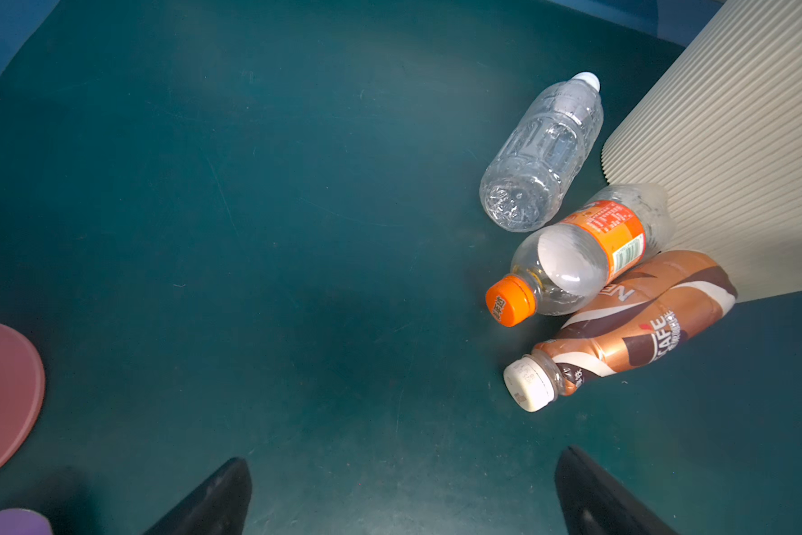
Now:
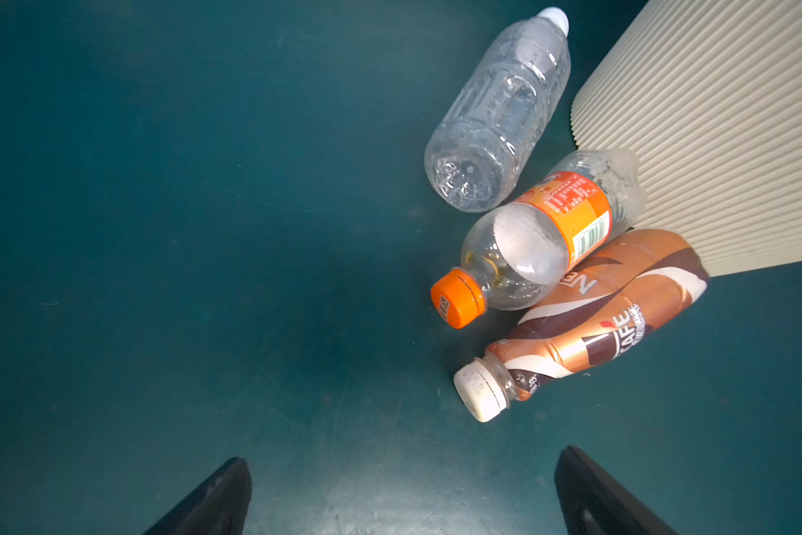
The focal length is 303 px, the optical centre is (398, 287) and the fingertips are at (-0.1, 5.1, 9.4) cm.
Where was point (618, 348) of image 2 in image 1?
[655, 350]
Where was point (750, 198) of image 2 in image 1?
[767, 226]
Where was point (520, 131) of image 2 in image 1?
[564, 166]
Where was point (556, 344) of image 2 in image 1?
[600, 343]
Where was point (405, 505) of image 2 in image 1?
[460, 486]
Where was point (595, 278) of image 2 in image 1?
[632, 288]
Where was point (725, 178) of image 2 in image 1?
[742, 211]
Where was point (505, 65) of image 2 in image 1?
[549, 114]
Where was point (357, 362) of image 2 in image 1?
[418, 353]
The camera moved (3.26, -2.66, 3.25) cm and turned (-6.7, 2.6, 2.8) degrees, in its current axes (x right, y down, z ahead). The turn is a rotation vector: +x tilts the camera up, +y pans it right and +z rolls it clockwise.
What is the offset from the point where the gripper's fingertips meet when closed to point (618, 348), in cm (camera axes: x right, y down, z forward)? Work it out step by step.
Match in image 1: (655, 350)
Lens distortion: small
With the camera's turn undone = (655, 350) rotated by (6.7, -2.6, -2.8) degrees = (631, 301)
Parallax in y = 301 - 348 = -47 px
Pixels from centre = 301 - 287 = 14 px
Depth = (focal length * move down - pixels from centre * move ahead) / parallax = (303 * (-2.66) - 14 * 3.25) / (-47) = (-805.98 - 45.5) / (-47) = -851.48 / (-47) = 18.1 cm
Right of the camera ≈ 13.2 cm
Down from the camera ≈ 3.3 cm
Offset = (right, down, depth) - fingertips = (13.2, 3.3, 18.1) - (-0.1, 5.1, 9.4) = (13.3, -1.8, 8.7) cm
If I closed now, would that point be between the fingertips? no
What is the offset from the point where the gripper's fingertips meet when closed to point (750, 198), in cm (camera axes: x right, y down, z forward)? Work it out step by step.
Match in image 1: (767, 226)
Lens distortion: small, but non-square pixels can throw off triangulation
Estimated depth ≈ 18.4 cm
Right of the camera ≈ 21.4 cm
Down from the camera ≈ -5.2 cm
Offset = (right, down, depth) - fingertips = (21.4, -5.2, 18.4) - (-0.1, 5.1, 9.4) = (21.5, -10.3, 9.0) cm
If I closed now, would that point be between the fingertips? no
